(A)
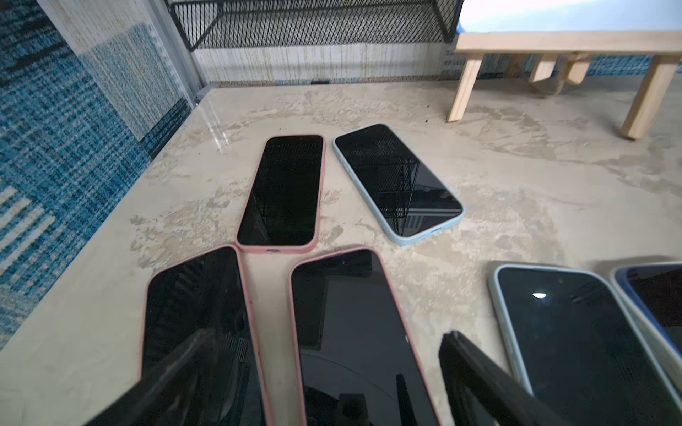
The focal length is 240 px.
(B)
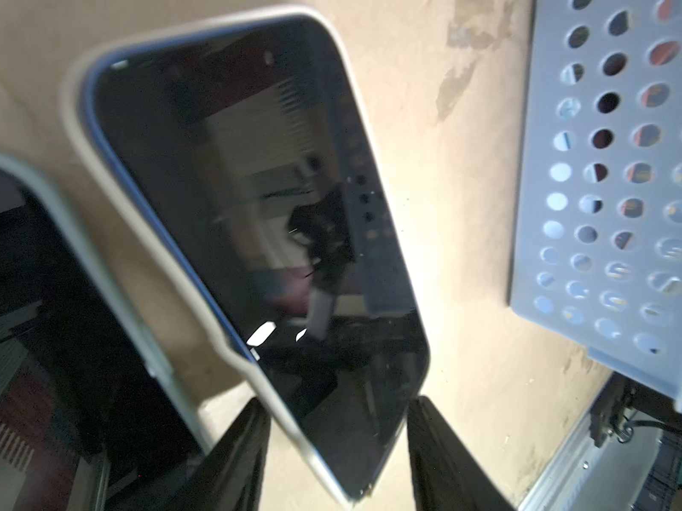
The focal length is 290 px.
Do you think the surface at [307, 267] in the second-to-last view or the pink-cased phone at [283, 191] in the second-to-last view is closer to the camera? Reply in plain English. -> Between the surface at [307, 267] in the second-to-last view and the pink-cased phone at [283, 191] in the second-to-last view, the one more in the foreground is the surface at [307, 267] in the second-to-last view.
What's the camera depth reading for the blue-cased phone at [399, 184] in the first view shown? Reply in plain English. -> The scene depth at the blue-cased phone at [399, 184] in the first view shown is 23.2 cm.
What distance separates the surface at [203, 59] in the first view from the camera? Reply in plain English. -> The distance from the camera to the surface at [203, 59] in the first view is 41.7 cm.
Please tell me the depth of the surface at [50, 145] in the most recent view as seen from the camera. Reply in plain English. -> The range from the camera to the surface at [50, 145] in the most recent view is 6.4 cm.
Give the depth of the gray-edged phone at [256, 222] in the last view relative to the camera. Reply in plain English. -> The gray-edged phone at [256, 222] in the last view sits 8.1 cm from the camera.
